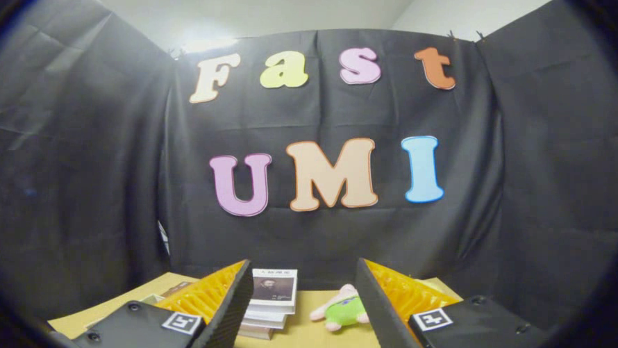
Is it more than 10 inches from the camera to the small plush toy seen at [341, 312]? Reply YES or NO.
YES

Is it more than 22 inches from the camera to point [173, 251]? Reply YES or NO.
YES

Is it more than 70 inches from the camera to point [264, 200]? Reply YES or NO.
NO

Is it more than 60 inches from the camera to point [190, 87]? Reply YES or NO.
NO

Is it more than 20 inches from the camera to point [286, 232]? Reply YES or NO.
YES

